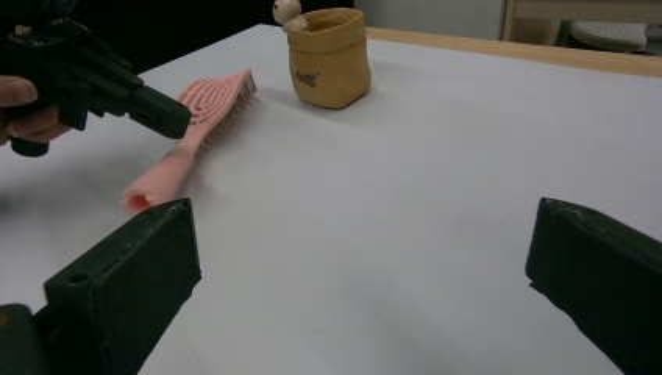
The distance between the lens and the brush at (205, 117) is 31.6 centimetres.
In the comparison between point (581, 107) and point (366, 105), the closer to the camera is point (581, 107).
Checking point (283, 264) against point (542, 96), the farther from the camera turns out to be point (542, 96).
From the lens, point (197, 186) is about 28.3 centimetres away.
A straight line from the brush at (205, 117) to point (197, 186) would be 7.2 centimetres long.
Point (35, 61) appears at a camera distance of 21.3 centimetres.
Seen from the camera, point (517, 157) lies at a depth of 24.0 centimetres.
